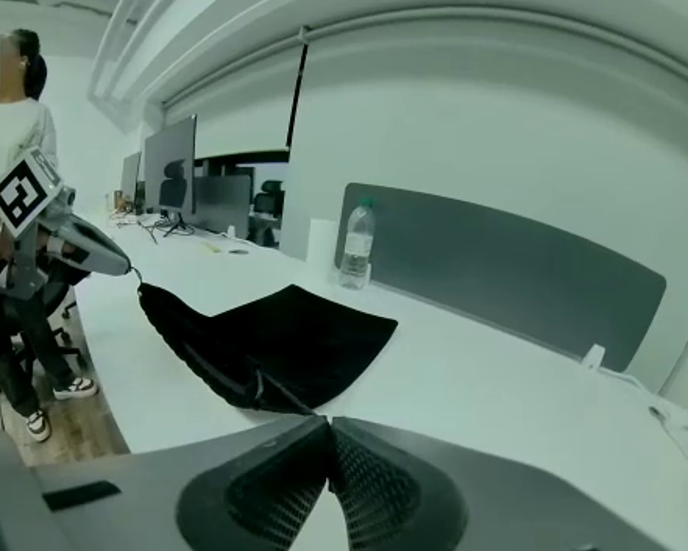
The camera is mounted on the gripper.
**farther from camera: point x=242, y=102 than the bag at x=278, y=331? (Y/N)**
Y

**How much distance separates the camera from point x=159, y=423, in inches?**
6.1 in

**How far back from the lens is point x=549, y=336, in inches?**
16.7 in

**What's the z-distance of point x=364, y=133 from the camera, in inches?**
33.1 in

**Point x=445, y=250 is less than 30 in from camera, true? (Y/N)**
Y

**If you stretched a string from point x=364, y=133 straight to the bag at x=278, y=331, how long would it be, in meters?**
0.819 m

